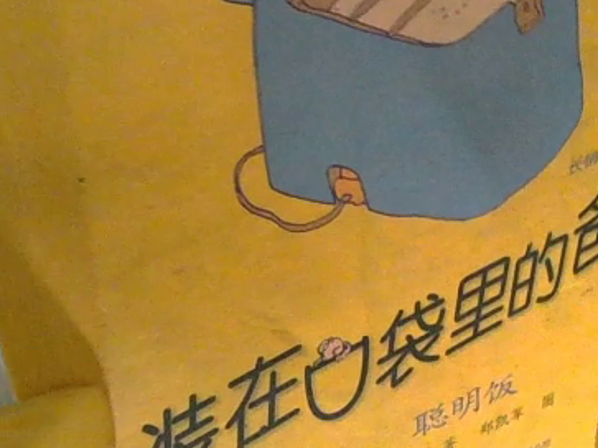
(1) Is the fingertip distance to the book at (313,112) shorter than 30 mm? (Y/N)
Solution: N
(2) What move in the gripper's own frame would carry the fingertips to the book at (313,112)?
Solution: 6 mm left / 37 mm up / 25 mm forward
